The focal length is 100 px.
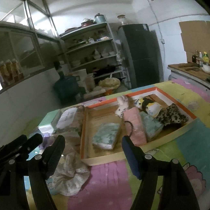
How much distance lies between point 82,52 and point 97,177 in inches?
85.69

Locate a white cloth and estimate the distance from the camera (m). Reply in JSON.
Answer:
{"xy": [72, 173], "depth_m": 0.159}

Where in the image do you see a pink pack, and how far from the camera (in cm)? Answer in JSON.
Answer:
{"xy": [134, 124], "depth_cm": 20.8}

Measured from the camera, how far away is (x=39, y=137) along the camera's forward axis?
0.423 ft

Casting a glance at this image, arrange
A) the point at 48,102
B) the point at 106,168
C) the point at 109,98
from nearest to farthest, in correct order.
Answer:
the point at 106,168 < the point at 109,98 < the point at 48,102

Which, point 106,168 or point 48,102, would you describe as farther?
point 48,102

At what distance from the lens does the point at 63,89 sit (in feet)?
3.197

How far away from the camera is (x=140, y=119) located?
0.211 meters

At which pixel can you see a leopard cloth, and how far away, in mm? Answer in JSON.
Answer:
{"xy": [171, 117], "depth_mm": 203}

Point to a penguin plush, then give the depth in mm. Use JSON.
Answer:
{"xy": [149, 105], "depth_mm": 263}

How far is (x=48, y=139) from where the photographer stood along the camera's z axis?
22.1cm

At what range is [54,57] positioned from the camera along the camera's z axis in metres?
1.414

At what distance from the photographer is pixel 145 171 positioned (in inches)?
2.29

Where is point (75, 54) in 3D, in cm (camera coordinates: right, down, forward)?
(-59.5, -108.5, 187.1)

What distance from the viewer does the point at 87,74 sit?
1437mm

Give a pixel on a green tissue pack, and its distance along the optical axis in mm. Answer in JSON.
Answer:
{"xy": [107, 135], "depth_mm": 223}

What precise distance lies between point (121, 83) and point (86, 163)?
1343mm

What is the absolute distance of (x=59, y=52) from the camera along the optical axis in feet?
5.708

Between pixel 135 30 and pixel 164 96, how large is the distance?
5.722 ft

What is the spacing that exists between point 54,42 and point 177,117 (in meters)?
2.223

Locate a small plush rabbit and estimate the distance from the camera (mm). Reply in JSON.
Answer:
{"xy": [122, 105], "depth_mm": 271}

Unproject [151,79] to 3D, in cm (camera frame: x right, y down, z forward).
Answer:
(101.6, -54.9, 192.3)

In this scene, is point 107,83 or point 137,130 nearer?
point 137,130
